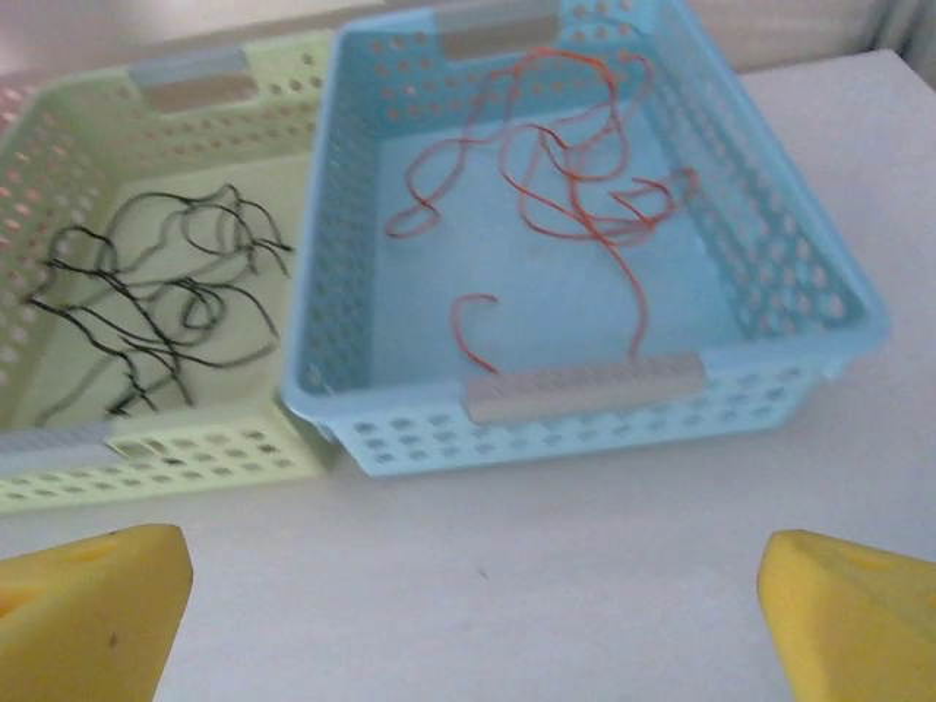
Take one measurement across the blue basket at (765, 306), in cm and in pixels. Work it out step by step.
Actual span ≈ 20.7 cm
Opposite edges: (301, 254), (809, 193)
Span in the image = √((809 - 301)² + (254 - 193)²) = 512 px
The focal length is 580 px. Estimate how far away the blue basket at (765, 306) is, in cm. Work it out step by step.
Distance from the camera = focal length × actual span / span in the image = 580 × 20.7 / 512 = 23.4 cm
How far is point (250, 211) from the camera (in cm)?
40.0
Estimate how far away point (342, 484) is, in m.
0.272
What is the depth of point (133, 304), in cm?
36.2
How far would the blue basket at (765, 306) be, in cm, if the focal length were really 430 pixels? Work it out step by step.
Distance from the camera = focal length × actual span / span in the image = 430 × 20.7 / 512 = 17.4 cm
